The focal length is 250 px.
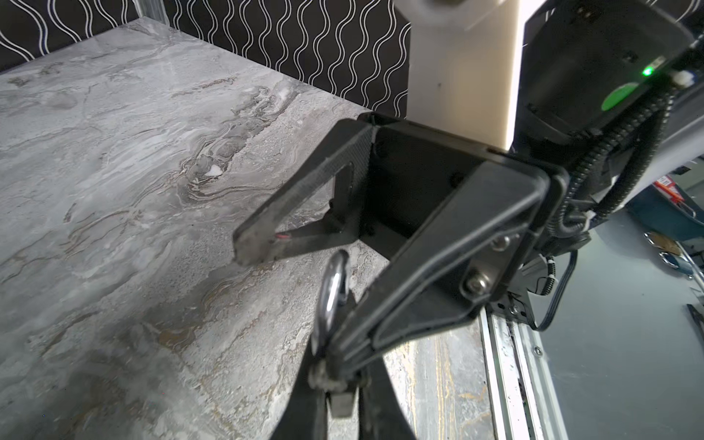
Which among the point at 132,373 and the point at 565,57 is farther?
the point at 132,373

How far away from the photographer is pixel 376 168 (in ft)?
0.424

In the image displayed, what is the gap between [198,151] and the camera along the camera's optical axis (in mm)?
353

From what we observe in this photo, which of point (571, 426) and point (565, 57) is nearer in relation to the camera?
point (565, 57)

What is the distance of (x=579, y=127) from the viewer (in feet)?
0.438

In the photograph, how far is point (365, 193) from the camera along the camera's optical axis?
0.135 metres

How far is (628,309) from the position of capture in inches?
16.15

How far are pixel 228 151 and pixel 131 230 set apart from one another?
15.4 centimetres

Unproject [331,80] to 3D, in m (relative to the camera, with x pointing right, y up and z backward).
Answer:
(-0.034, 0.273, -0.574)

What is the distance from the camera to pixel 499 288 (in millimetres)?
101

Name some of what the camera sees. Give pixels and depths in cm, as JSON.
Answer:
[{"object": "key", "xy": [341, 403], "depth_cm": 7.3}]

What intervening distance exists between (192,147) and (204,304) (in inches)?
8.44

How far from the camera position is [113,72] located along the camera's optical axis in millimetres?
392

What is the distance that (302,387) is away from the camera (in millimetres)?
67

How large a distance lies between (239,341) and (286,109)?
1.201 feet

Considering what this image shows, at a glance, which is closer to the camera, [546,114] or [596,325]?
[546,114]

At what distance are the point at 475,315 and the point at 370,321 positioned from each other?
63 millimetres

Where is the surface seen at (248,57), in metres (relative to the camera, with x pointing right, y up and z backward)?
(-0.230, 0.329, -0.585)
